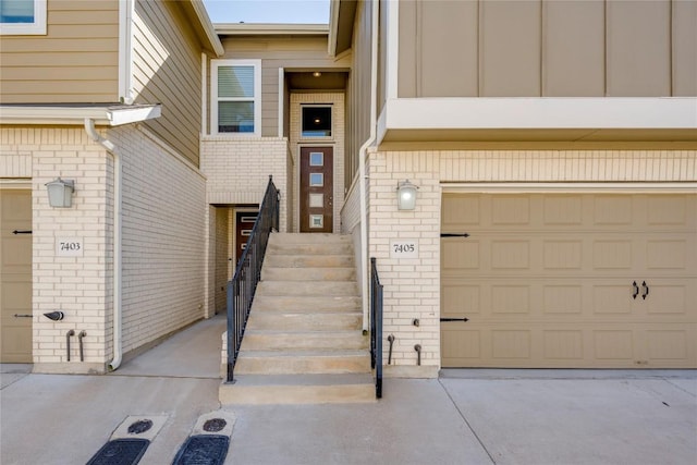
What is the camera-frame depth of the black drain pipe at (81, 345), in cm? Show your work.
Opposite edges: (82, 330), (80, 361)
True size parallel to the image plane ≈ 35.1 cm
Size in the image = √((82 − 80)² + (361 − 330)²) = 31 px
Focal length ≈ 370 px
Depth = focal length × true size / size in the image = 370 × 35.1 / 31 = 418.9 cm
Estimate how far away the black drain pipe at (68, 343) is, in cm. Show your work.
Opposite edges: (72, 329), (66, 361)
True size parallel to the image plane ≈ 36.1 cm
Size in the image = √((72 − 66)² + (361 − 329)²) = 33 px
Depth = focal length × true size / size in the image = 370 × 36.1 / 33 = 404.8 cm
